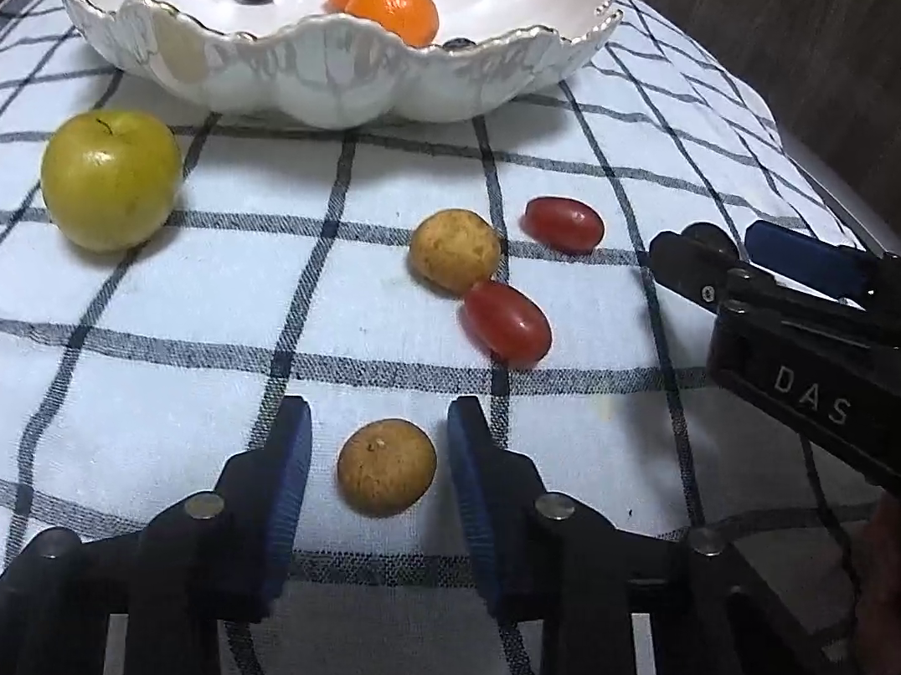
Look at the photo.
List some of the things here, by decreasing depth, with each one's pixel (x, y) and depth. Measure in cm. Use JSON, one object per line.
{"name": "red grape tomato", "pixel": [567, 225], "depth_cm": 17.4}
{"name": "small brown potato", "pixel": [453, 250], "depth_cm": 15.0}
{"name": "red grape tomato", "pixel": [506, 321], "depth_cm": 14.1}
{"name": "yellow-green apple", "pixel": [110, 179], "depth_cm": 13.3}
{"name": "small brown potato", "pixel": [387, 465], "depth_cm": 10.7}

